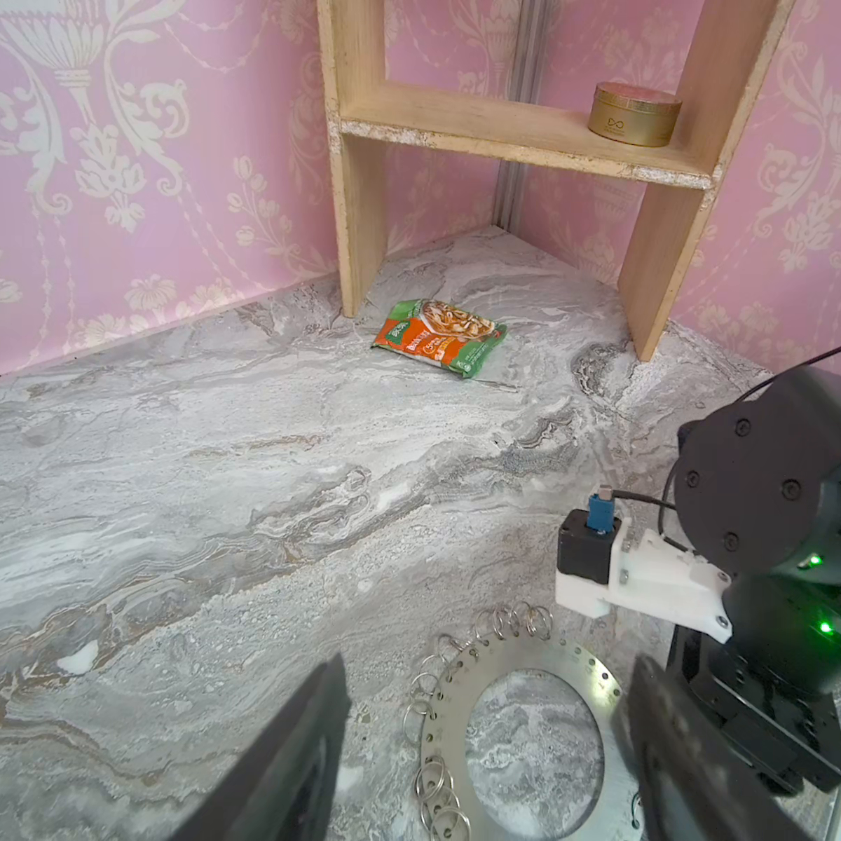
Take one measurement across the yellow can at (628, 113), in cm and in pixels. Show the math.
Real size: about 9.2 cm
Opposite edges: (593, 105), (674, 124)
Size in pixels = sqrt((674 - 593)^2 + (124 - 105)^2) = 83 px
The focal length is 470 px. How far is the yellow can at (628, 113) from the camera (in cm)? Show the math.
Depth = focal length * real size / size in pixels = 470 * 9.2 / 83 = 52.1 cm
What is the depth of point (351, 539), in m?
0.383
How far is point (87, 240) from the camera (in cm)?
47.8
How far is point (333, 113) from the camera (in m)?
0.455
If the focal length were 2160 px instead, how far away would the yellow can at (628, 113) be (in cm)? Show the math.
Depth = focal length * real size / size in pixels = 2160 * 9.2 / 83 = 239.4 cm
